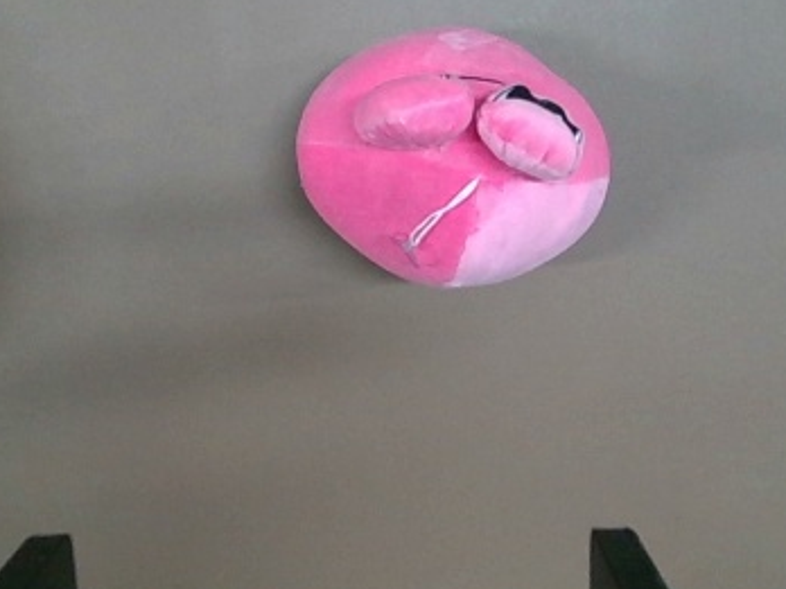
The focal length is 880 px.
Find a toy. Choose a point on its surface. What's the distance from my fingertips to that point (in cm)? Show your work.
Where the fingertips would meet: pixel (334, 547), depth ≈ 16.4 cm
Toy: pixel (452, 154), depth ≈ 45.6 cm
Ahead = object depth - fingertip depth = 45.6 - 16.4 = 29.2 cm
Right of the fingertips ≈ 4.3 cm
Down from the fingertips ≈ -9.9 cm
Total distance = √(ahead² + right² + down²) = √(29.2² + 4.3² + (-9.9)²) = 31.1 cm
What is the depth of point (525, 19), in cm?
58.6
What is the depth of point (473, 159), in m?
0.457
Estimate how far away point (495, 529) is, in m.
0.664
